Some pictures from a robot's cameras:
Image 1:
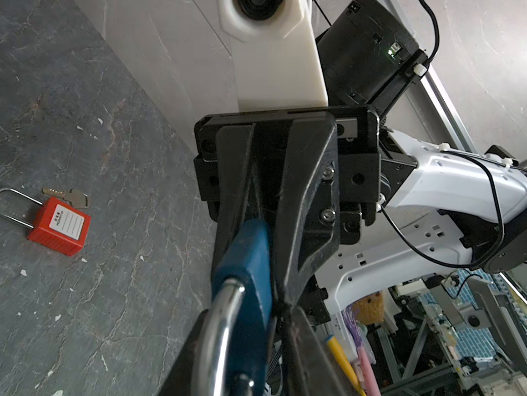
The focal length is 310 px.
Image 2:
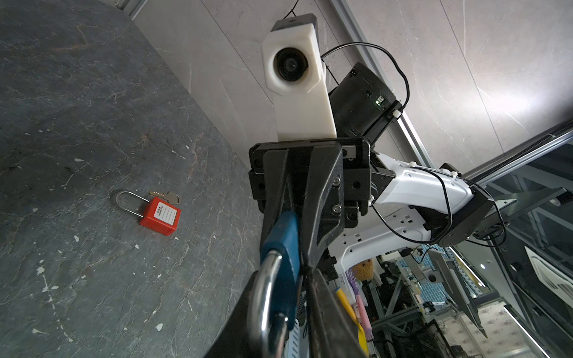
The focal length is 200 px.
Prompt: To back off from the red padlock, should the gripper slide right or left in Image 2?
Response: right

